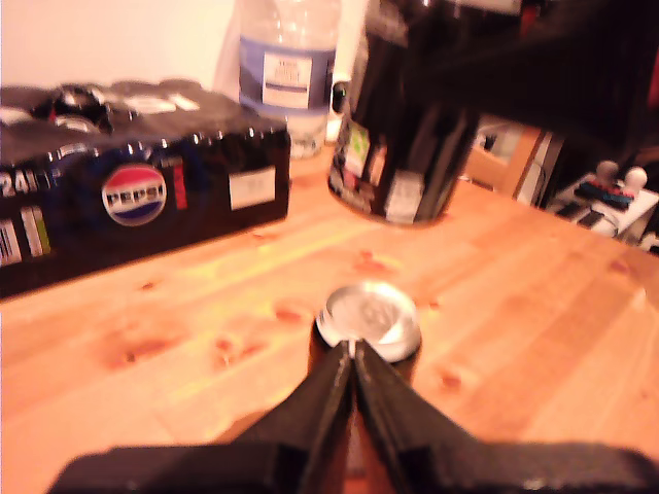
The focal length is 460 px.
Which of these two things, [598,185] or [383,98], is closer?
[383,98]

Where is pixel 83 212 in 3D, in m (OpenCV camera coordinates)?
(-0.221, -0.035, 0.410)

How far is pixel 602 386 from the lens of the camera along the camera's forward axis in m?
0.396

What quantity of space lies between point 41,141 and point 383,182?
1.112ft

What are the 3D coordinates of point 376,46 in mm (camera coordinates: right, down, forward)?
(16, -84, 190)

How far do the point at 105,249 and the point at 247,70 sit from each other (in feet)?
1.298

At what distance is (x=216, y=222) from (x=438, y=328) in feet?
0.857

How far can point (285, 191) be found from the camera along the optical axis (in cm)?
56.6

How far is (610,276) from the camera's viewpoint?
563 mm

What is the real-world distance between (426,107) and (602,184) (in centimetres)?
204.7

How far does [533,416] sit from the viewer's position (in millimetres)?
358

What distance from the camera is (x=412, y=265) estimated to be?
530mm

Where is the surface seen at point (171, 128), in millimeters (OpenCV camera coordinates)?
(-167, -126, 473)

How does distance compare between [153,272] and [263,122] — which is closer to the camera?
[153,272]

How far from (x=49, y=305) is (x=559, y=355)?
0.450 m

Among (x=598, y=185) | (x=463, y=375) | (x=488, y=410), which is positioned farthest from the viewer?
(x=598, y=185)

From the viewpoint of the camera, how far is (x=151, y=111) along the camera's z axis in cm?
51.2

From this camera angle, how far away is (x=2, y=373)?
1.089 ft

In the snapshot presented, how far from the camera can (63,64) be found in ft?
1.949

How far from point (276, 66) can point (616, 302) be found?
542 millimetres

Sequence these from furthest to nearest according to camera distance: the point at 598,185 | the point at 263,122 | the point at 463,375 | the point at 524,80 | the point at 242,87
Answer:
the point at 598,185 → the point at 242,87 → the point at 263,122 → the point at 463,375 → the point at 524,80

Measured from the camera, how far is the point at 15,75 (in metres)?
0.563
